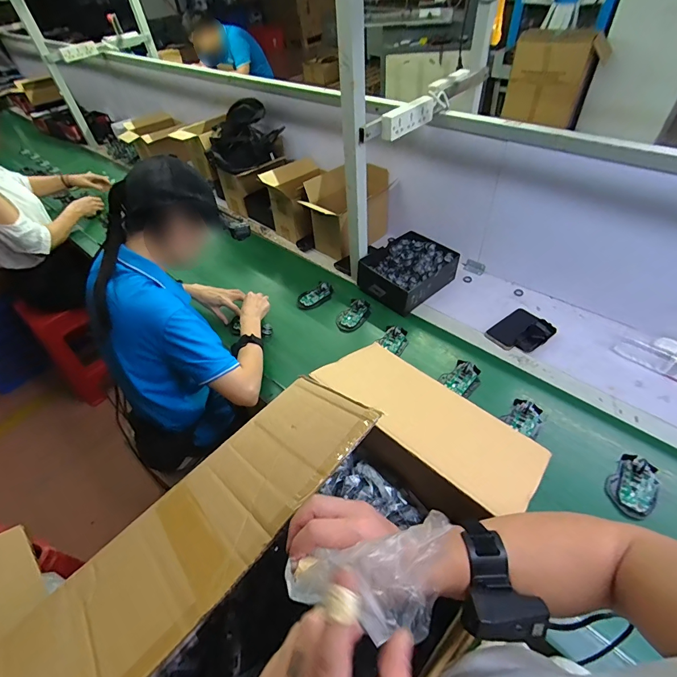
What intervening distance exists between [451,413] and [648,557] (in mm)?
273

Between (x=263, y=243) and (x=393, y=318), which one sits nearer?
(x=393, y=318)

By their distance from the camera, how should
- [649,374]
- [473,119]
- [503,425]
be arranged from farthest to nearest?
[473,119] → [649,374] → [503,425]

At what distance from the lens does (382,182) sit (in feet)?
3.792

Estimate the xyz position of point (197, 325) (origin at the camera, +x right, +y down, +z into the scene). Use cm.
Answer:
(-28.5, -2.6, 75.1)

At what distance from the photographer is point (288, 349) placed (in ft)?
3.149

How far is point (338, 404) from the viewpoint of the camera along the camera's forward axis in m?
0.499

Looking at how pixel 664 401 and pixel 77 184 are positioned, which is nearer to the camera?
pixel 664 401

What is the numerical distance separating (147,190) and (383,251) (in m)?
0.632

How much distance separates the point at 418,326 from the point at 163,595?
2.584 ft

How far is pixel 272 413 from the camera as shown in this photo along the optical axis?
536 mm

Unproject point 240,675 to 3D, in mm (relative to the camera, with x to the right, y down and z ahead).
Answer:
(-116, 399, 442)

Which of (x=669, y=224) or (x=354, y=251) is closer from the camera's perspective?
(x=669, y=224)

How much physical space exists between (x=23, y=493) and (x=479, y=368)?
1918 mm

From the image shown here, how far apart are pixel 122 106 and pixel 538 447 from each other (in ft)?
8.560

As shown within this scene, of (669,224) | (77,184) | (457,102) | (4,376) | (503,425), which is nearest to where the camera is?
(503,425)

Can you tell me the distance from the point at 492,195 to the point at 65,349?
1.757m

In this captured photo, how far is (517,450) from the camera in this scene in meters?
0.525

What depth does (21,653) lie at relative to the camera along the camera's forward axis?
1.211ft

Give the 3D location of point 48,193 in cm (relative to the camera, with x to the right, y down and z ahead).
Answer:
(-124.0, -62.2, 159.5)

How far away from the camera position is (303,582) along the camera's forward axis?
31.5 cm

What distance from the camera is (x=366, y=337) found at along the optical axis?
3.166 feet

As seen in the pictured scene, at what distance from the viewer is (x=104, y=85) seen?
2.019m
